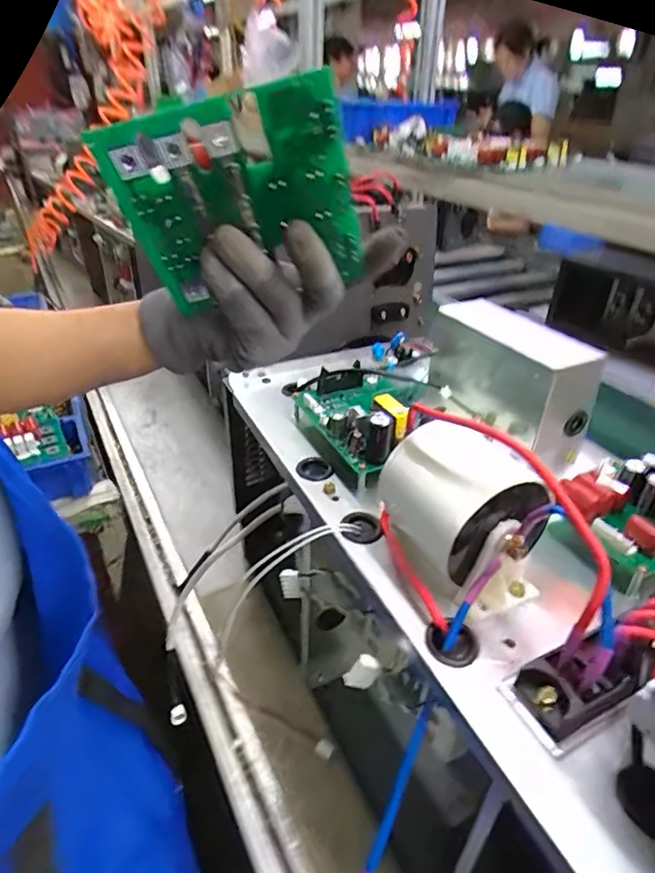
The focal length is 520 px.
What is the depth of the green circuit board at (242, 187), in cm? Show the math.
Opposite edges: (98, 171), (341, 117)
True span ≈ 13.4 cm
Span in pixels = √((341 - 98)² + (171 - 117)²) = 249 px
Depth = focal length · true span / span in pixels = 520 · 13.4 / 249 = 28.0 cm
